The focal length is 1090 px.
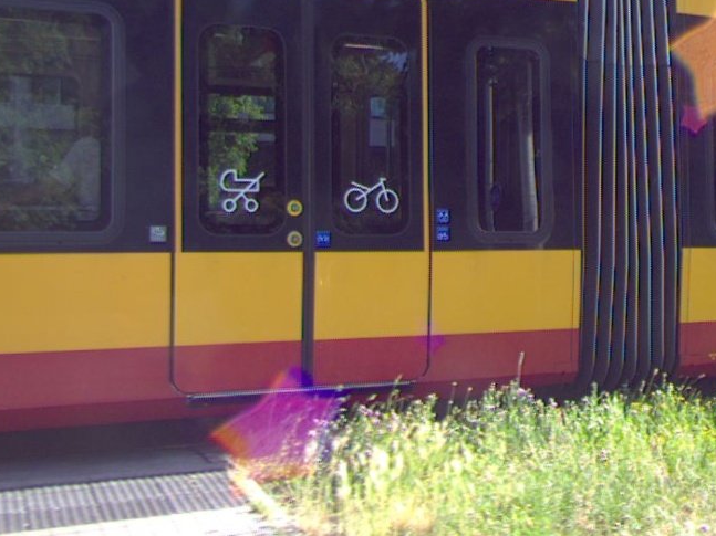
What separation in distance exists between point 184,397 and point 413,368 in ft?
4.50

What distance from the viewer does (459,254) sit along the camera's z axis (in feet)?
22.6

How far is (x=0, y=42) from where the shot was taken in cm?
616

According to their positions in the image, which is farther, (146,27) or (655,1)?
(655,1)

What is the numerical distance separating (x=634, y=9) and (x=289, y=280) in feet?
10.2

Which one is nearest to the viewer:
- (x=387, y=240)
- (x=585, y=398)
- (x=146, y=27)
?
(x=146, y=27)

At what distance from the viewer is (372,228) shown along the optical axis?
22.0 ft

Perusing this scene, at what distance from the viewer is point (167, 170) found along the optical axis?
642 cm

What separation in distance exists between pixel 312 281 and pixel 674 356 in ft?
8.83

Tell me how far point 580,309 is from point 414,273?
1.19m

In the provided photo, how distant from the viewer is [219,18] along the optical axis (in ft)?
20.9

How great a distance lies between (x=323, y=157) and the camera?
6712 mm

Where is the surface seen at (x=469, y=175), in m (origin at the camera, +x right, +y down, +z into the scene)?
(0.72, -0.57, 6.96)

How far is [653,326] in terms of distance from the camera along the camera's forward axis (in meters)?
7.38

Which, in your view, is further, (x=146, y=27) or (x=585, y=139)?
(x=585, y=139)

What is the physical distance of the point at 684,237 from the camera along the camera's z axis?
7.32 meters

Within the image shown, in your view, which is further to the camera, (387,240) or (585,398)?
(585,398)

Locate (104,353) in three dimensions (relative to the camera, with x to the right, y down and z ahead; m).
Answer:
(-1.34, 0.44, 6.35)

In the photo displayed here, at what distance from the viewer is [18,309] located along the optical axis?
6.20m

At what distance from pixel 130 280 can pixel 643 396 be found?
3.32 m

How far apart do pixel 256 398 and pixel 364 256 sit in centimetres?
102

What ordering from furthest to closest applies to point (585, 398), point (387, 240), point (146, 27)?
point (585, 398) > point (387, 240) > point (146, 27)

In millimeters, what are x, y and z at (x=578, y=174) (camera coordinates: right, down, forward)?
(1470, -600, 7132)
